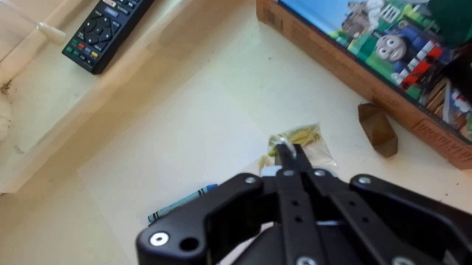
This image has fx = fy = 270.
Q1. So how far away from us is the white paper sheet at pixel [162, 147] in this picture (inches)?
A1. Approximately 13.5 inches.

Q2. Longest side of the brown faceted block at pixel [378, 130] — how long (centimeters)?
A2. 6.3 centimeters, roughly.

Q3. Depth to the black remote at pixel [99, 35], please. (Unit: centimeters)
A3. The depth is 28.1 centimeters.

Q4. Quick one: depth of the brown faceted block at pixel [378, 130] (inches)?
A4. Depth: 11.4 inches.

